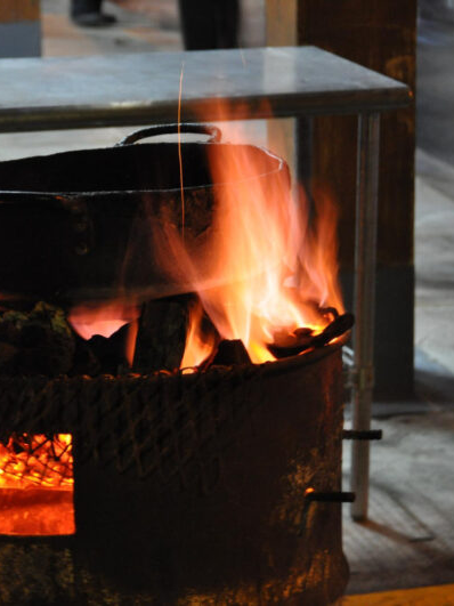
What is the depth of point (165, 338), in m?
3.943
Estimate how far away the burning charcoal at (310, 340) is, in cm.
417.5
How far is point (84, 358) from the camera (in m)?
3.971
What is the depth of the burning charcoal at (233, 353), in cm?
395.0
